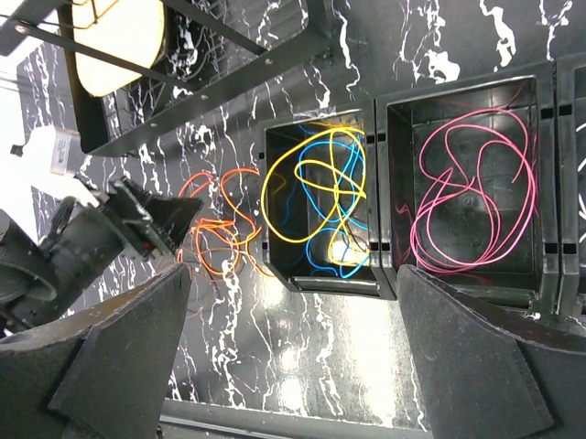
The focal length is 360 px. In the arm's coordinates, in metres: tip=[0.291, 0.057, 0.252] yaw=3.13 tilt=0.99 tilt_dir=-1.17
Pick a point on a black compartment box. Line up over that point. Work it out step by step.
Black compartment box: at (519, 281)
Going straight down, the gripper lands at: (418, 244)
Offset right in the image ≈ 0.081 m
Offset up in the image ≈ -0.028 m
Image right, in the arm's axes = (cos(yaw), sin(yaw)) = (cos(3.13), sin(3.13)) = (-1.000, 0.012)
Image up, in the arm's axes = (-sin(yaw), cos(yaw)) = (-0.012, -1.000)
Move = offset right × image right + offset up × image up = 0.081 × (-1.000, 0.012) + (-0.028) × (-0.012, -1.000) = (-0.081, 0.029) m
New position = tip + move = (0.291, 0.057) + (-0.081, 0.029) = (0.210, 0.086) m
Distance to move = √((-0.081)² + 0.029²) = 0.086 m
Lined up to begin with (within 0.02 m)? 0.086 ≥ 0.02, so no
